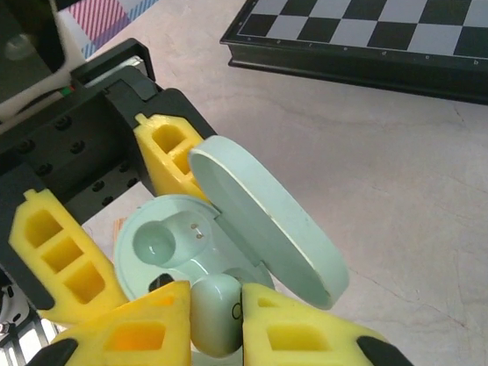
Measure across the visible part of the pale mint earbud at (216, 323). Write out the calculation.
Real size ≈ 1.9 cm
Endpoints: (216, 275), (216, 356)
Size in pixels = 356 - 275 = 81 px
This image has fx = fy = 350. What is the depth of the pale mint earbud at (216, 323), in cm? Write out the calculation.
Distance = focal length × real size / size in pixels = 350 × 1.9 / 81 = 8.2 cm
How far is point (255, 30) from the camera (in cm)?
43.5
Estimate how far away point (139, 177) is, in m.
0.18
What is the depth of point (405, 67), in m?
0.34
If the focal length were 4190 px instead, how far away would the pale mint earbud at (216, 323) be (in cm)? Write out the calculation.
Distance = focal length × real size / size in pixels = 4190 × 1.9 / 81 = 98.3 cm
